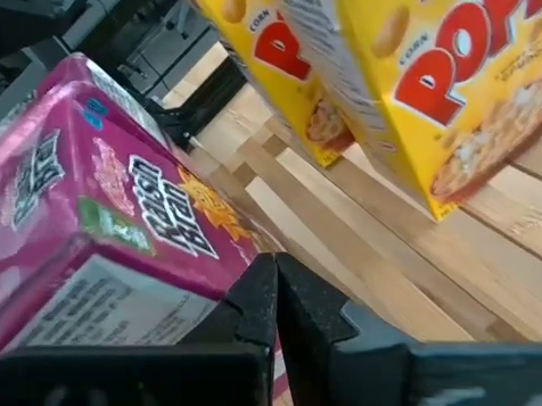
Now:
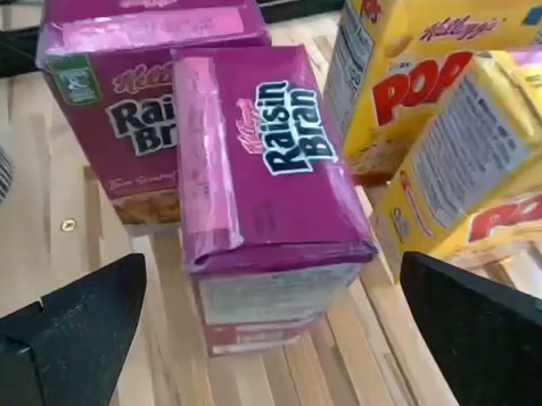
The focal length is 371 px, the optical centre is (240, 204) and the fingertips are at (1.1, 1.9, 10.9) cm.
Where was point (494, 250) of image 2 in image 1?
[508, 113]
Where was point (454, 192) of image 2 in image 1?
[348, 88]
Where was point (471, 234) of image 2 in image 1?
[431, 115]
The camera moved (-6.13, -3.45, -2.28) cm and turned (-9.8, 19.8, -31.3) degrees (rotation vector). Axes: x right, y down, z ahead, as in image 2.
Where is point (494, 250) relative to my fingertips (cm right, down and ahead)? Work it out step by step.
Match in image 1: (508, 113)
Lens distortion: small
Without the rotation = (508, 113) rotated by (9.8, -19.8, 31.3) degrees = (377, 169)
Disparity in x = 377 - 494 = -117 px
Pixels from centre = 377 - 240 = 137 px
Depth = (focal length × move right - pixels from centre × move ahead) / disparity = (371 × (-6.13) - 137 × (-2.28)) / (-117) = (-2274.23 - (-312.36)) / (-117) = -1961.87 / (-117) = 16.8 cm
Right of the camera ≈ 11.7 cm
Down from the camera ≈ 2.1 cm
From the fingertips = (right, down, depth) - fingertips = (11.7, 2.1, 16.8) - (1.1, 1.9, 10.9) = (10.6, 0.2, 5.9) cm
Between the fingers? no
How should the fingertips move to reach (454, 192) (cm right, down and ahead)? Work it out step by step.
Match in image 1: (348, 88)
Lens distortion: small
Without the rotation = (348, 88) rotated by (9.8, -19.8, 31.3) degrees = (286, 67)
Disparity in x = 286 - 454 = -168 px
Pixels from centre = 286 - 240 = 46 px
Depth = (focal length × move right - pixels from centre × move ahead) / disparity = (371 × (-6.13) - 46 × (-2.28)) / (-168) = (-2274.23 - (-104.88)) / (-168) = -2169.35 / (-168) = 12.9 cm
Right of the camera = (x - centre x) × depth / focal length = (454 - 240) × 12.9 / 371 = 7.4 cm
Down from the camera = (y - centre y) × depth / focal length = (192 - 204) × 12.9 / 371 = -0.4 cm
From the fingertips = (right, down, depth) - fingertips = (7.4, -0.4, 12.9) - (1.1, 1.9, 10.9) = (6.3, -2.3, 2.0) cm
Between the fingers? no
